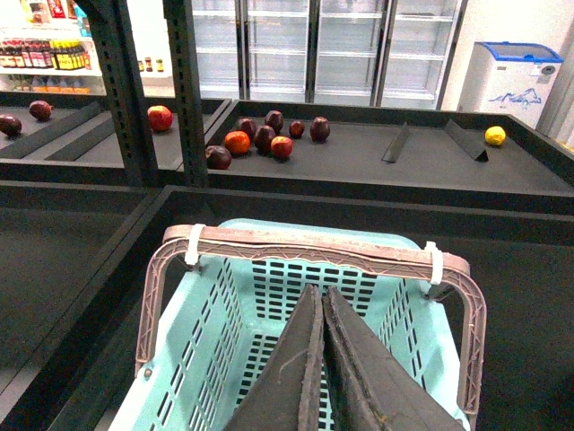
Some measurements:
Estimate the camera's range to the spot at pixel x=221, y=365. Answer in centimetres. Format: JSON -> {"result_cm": 48.7}
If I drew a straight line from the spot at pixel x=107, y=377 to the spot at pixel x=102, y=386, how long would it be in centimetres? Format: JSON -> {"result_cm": 1.3}
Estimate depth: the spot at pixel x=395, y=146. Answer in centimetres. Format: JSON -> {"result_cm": 130.3}
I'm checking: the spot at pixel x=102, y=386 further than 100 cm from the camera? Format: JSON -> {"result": false}
